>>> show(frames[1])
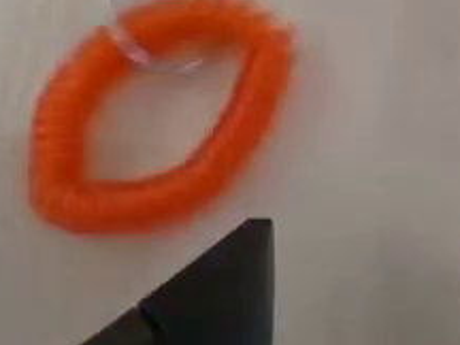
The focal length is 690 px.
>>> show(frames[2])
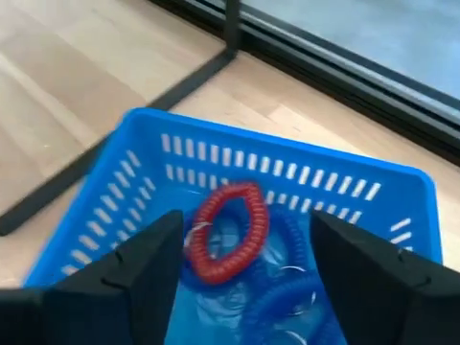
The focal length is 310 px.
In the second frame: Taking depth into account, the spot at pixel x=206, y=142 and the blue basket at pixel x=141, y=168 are 41 millimetres apart.
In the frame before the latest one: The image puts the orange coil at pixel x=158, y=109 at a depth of 146 millimetres.
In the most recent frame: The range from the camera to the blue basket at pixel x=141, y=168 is 174 millimetres.
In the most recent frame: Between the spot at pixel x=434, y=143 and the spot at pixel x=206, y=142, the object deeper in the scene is the spot at pixel x=434, y=143.
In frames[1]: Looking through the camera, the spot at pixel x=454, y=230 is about 139 millimetres away.
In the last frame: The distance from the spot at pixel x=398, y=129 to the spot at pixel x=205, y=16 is 192 millimetres.
